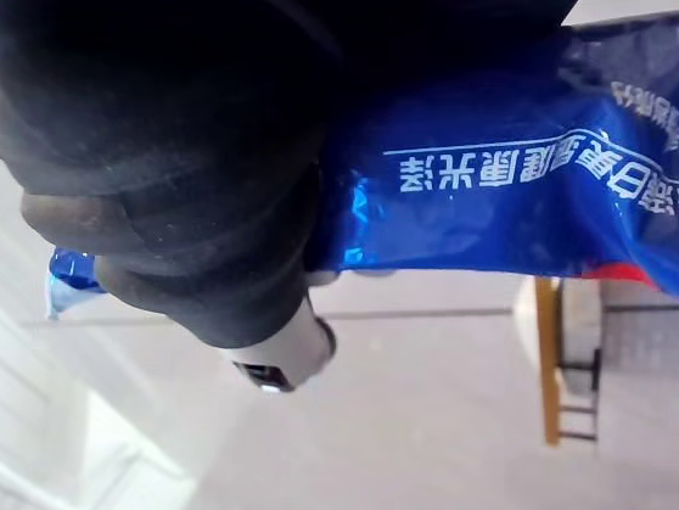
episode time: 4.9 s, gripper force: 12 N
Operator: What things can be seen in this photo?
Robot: A black gripper with a pale tip, a shiny blue packet with white Chinese writing, and a blurry brown and white object on a tiled floor.
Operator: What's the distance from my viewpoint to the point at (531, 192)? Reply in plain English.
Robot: Depth: 8.6 cm.
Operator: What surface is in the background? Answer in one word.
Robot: Floor
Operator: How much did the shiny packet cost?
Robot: Can't tell from the photo.
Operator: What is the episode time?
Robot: The episode time is 4.9 s.
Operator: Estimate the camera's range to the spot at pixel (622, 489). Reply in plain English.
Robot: It's about 58.8 cm away.
